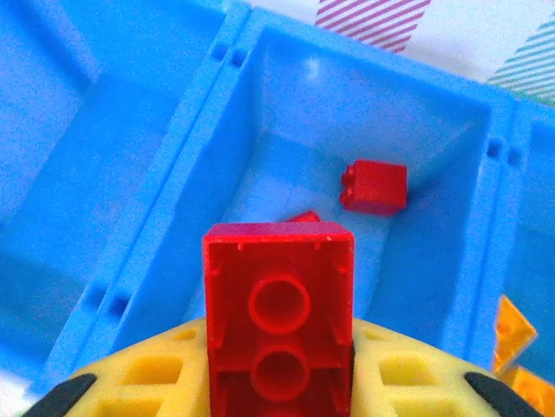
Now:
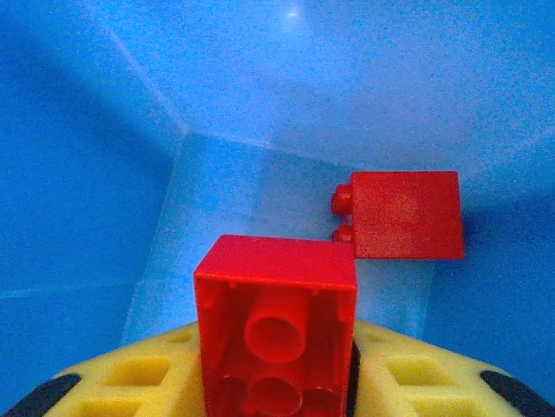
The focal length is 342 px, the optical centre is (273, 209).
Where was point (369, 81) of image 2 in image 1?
[371, 115]
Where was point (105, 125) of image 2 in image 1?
[246, 116]
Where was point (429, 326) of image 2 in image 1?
[387, 250]
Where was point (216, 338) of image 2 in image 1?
on the gripper
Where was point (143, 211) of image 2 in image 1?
[239, 168]
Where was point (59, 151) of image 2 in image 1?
[236, 123]
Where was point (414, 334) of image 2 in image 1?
[378, 256]
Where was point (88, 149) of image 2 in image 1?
[241, 126]
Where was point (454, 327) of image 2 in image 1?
[399, 243]
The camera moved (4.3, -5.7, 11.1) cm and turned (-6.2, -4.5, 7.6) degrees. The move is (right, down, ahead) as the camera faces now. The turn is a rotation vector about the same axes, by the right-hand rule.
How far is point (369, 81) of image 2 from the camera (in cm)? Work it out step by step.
In image 1: (371, 115)
Lens distortion: small
Without the rotation = (371, 115) rotated by (6.2, 4.5, -7.6) degrees = (388, 56)
Parallax in y = 56 - 81 = -25 px
Pixels from centre = 56 - 209 = -153 px
Depth = (focal length * move down - pixels from centre * move ahead) / parallax = (342 * (-5.7) - (-153) * 11.1) / (-25) = (-1949.4 - (-1698.3)) / (-25) = -251.1 / (-25) = 10.0 cm
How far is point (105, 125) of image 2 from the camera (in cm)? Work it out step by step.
In image 1: (246, 116)
Lens distortion: small
Without the rotation = (246, 116) rotated by (6.2, 4.5, -7.6) degrees = (257, 78)
Parallax in x = 257 - 105 = 152 px
Pixels from centre = 257 - 273 = -16 px
Depth = (focal length * move right - pixels from centre * move ahead) / parallax = (342 * 4.3 - (-16) * 11.1) / 152 = (1470.6 - (-177.6)) / 152 = 1648.2 / 152 = 10.8 cm
